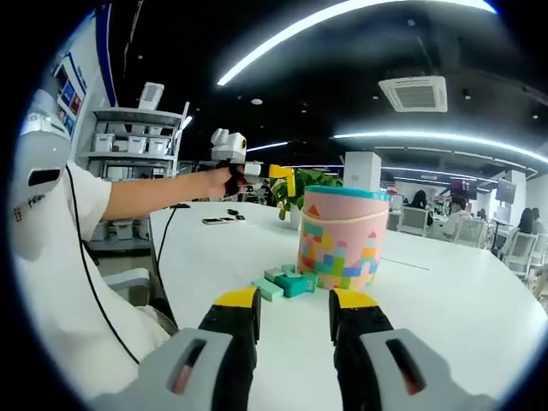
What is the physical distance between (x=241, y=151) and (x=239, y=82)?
3002mm

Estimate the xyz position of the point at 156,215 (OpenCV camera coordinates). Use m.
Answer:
(-0.763, 0.037, 0.839)

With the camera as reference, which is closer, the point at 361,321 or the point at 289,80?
the point at 361,321

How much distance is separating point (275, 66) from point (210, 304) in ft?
9.38

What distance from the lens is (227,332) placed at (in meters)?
0.06

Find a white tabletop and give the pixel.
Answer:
(479, 300)

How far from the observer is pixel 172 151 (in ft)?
6.39

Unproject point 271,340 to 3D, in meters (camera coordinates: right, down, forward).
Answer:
(-0.022, 0.170, 0.186)

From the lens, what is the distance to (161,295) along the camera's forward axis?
339 millimetres

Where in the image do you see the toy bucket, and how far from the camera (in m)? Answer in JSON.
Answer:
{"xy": [341, 239], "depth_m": 0.321}

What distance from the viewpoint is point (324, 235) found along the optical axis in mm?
336

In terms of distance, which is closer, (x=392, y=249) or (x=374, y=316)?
(x=374, y=316)

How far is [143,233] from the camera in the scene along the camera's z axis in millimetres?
1713

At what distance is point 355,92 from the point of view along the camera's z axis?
92.68 inches

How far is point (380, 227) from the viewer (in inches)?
12.71

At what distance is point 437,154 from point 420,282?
5.79 metres

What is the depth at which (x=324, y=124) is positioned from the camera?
12.647ft

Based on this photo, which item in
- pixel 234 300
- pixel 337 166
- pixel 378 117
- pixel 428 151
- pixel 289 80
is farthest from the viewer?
pixel 337 166

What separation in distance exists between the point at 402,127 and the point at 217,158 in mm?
4068
